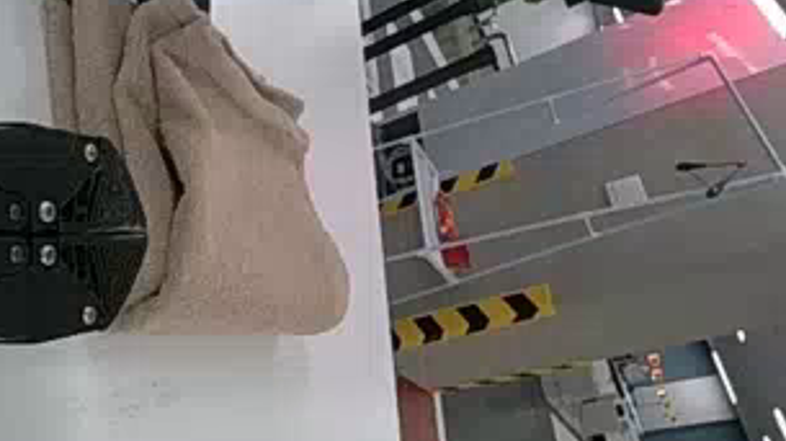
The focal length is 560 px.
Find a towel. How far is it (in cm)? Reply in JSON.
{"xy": [155, 86], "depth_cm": 28.6}
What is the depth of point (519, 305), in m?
2.135
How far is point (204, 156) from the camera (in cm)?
28.1
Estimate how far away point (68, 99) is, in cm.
28.3
